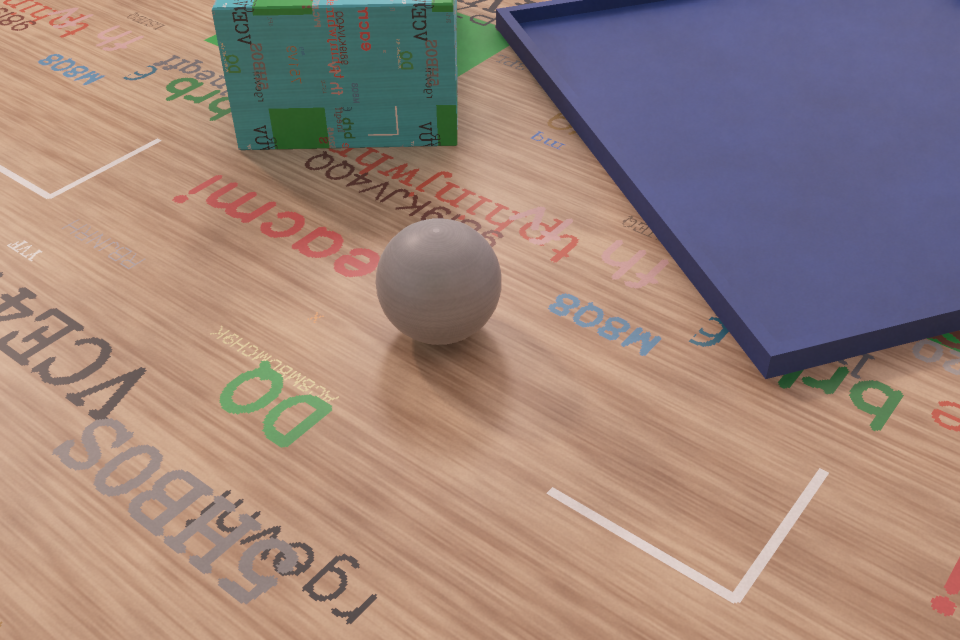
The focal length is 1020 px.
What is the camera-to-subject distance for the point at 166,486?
309 millimetres

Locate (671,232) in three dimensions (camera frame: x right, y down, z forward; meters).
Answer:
(0.072, -0.033, 0.387)

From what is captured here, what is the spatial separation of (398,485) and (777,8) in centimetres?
37.2

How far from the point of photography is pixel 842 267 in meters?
0.380

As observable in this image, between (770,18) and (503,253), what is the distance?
24.4 centimetres

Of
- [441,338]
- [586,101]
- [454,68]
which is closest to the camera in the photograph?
[441,338]

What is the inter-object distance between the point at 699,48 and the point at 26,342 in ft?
1.126

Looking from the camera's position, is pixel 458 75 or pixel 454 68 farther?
pixel 458 75

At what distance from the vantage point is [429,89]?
1.424ft

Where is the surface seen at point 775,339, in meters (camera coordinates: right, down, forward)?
(0.101, 0.007, 0.351)

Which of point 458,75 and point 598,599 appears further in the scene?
point 458,75

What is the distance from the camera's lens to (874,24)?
53.3 cm

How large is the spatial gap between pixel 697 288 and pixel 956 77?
214mm

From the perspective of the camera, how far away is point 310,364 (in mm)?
349

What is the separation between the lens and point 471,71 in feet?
1.659

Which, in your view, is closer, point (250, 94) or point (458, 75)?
point (250, 94)

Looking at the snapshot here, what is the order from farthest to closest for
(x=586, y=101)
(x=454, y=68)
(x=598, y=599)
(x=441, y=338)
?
(x=586, y=101), (x=454, y=68), (x=441, y=338), (x=598, y=599)

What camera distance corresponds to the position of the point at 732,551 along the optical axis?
11.38 inches

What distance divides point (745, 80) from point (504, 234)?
16.6 cm

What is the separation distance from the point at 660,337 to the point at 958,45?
27.7 cm

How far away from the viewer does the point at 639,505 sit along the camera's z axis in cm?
30.2

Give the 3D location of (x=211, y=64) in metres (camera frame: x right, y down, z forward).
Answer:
(-0.135, -0.129, 0.515)

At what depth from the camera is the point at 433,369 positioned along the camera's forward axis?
1.136 ft
